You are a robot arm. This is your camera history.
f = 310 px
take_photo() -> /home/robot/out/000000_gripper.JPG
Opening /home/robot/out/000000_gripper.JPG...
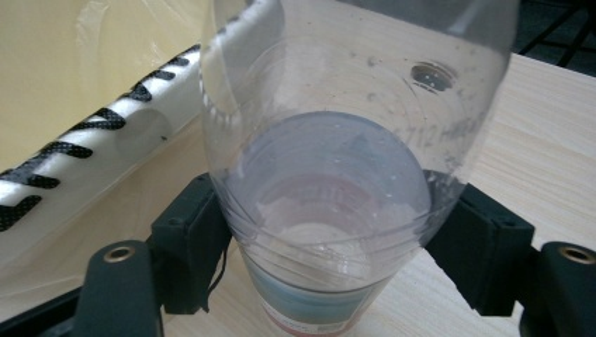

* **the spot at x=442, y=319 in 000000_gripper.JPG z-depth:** 188 millimetres.
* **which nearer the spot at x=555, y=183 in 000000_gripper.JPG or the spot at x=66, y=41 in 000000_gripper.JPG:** The spot at x=66, y=41 in 000000_gripper.JPG.
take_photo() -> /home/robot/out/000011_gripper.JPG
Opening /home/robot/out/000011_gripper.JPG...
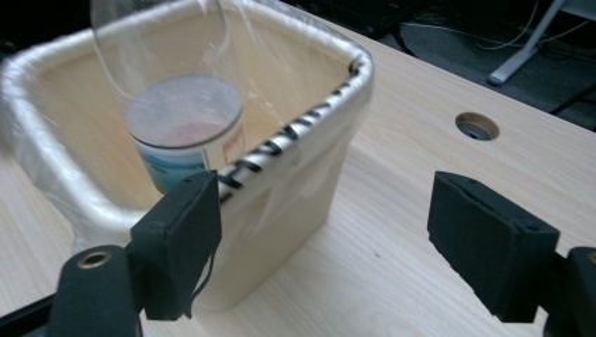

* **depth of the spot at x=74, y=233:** 262 millimetres.
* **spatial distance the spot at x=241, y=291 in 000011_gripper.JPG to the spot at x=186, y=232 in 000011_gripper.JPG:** 165 millimetres.
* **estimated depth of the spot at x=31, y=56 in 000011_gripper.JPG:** 171 millimetres.
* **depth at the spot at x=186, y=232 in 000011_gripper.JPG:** 71 millimetres.
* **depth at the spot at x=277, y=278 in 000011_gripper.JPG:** 241 millimetres.
